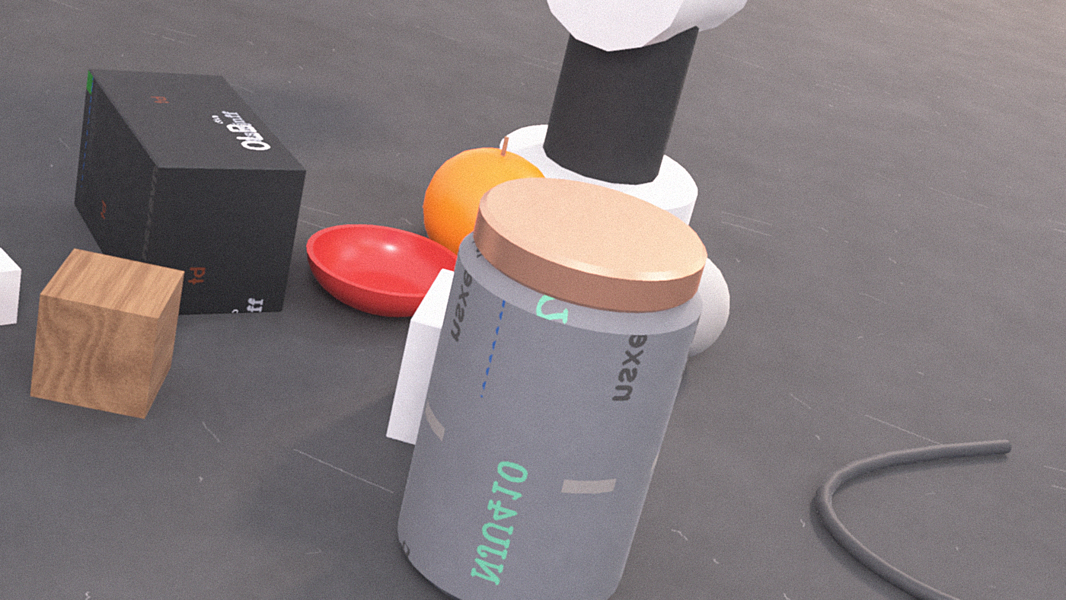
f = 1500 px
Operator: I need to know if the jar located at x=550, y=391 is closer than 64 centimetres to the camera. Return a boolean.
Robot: true
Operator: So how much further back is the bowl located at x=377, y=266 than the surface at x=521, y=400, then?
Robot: approx. 27.2 centimetres
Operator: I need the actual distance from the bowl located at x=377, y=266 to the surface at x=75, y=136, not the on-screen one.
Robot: approx. 20.9 centimetres
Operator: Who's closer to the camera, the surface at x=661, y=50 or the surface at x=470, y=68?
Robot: the surface at x=661, y=50
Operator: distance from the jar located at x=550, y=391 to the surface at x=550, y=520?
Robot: approx. 5.0 centimetres
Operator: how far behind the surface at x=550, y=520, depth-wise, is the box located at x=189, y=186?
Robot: approx. 14.4 centimetres
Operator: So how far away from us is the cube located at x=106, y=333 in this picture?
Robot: approx. 58.4 centimetres
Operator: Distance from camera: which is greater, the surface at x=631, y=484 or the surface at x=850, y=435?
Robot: the surface at x=850, y=435
